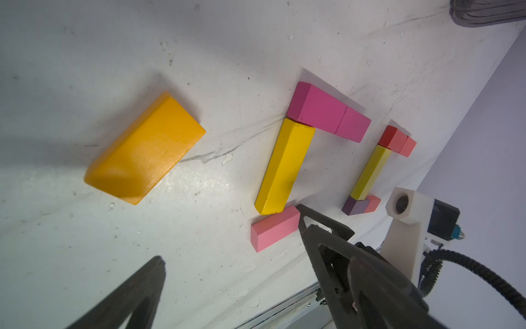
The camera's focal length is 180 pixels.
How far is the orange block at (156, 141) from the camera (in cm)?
9.2
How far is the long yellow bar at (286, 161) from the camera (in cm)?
16.5
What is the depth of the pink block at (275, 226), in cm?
20.6
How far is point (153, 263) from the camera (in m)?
0.09
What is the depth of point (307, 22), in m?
0.13
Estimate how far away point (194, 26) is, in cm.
10.0
